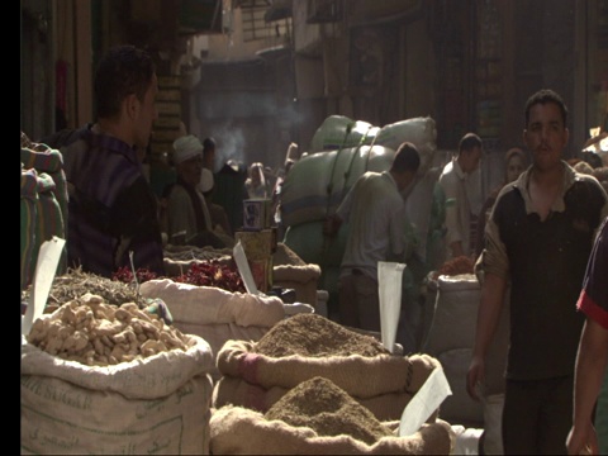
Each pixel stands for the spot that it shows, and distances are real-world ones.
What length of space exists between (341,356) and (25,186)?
89cm

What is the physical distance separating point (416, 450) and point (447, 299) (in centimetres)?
367

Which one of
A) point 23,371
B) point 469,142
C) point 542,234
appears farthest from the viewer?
point 469,142

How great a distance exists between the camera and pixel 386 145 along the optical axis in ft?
32.4

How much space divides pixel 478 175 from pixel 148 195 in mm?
4812

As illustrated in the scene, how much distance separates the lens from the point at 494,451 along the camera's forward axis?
531 cm

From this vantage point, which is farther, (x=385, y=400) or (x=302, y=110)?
(x=302, y=110)

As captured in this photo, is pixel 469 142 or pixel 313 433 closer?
pixel 313 433

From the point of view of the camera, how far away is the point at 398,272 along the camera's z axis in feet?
11.1

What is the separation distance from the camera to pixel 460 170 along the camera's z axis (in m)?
8.66

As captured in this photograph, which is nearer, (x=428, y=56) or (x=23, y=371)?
(x=23, y=371)

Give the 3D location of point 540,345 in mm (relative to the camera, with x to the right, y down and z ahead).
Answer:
(803, 398, 4629)

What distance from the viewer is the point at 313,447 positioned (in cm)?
289

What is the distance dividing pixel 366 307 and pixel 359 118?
3.57 metres

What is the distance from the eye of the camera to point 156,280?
3917 millimetres

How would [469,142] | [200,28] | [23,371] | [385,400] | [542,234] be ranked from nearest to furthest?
[23,371] < [385,400] < [542,234] < [469,142] < [200,28]

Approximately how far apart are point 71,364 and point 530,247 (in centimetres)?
231

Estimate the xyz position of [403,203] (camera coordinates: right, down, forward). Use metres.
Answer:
(0.61, -0.15, 8.41)

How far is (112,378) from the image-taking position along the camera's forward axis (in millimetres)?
2617

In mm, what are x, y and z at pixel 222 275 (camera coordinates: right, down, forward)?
(-258, 150, 4313)

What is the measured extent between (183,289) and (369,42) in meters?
9.17

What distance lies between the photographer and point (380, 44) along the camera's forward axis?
1250 centimetres

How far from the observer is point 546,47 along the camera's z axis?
10107 millimetres
